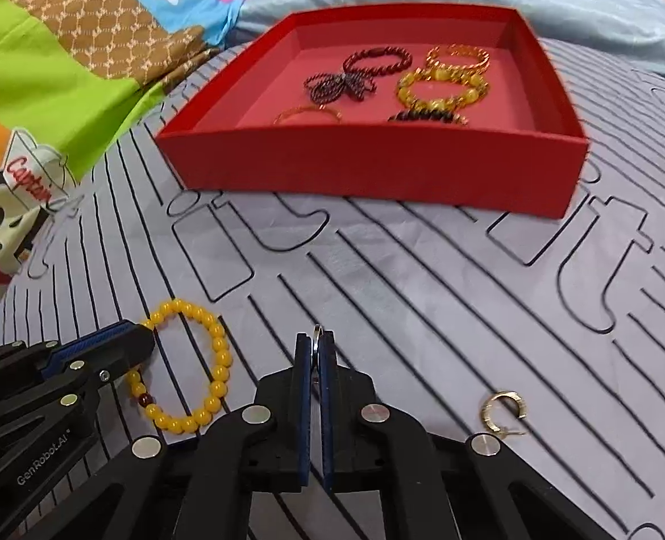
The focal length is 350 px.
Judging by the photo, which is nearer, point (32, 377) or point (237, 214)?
point (32, 377)

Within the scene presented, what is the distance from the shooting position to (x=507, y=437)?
4.42 inches

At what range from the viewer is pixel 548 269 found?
0.14 meters

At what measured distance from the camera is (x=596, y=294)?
0.433ft

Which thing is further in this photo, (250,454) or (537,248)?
(537,248)

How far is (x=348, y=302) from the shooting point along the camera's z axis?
0.525 feet

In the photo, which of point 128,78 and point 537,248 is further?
point 128,78

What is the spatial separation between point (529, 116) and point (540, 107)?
14 mm

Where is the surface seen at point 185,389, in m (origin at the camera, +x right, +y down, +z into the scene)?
(-0.069, 0.057, 0.151)

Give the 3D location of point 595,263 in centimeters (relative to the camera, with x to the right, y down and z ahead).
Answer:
(13.2, -0.2, 14.0)

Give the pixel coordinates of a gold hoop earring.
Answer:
[502, 411]

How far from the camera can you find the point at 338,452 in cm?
7.0

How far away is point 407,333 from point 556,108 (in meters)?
0.15

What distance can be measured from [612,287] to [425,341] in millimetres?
100

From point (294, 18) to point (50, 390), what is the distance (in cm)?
39.0

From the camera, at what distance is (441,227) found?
0.17 meters

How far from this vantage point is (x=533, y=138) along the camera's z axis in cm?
12.3

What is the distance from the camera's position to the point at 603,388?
10.9 centimetres

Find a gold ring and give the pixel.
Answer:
(317, 331)
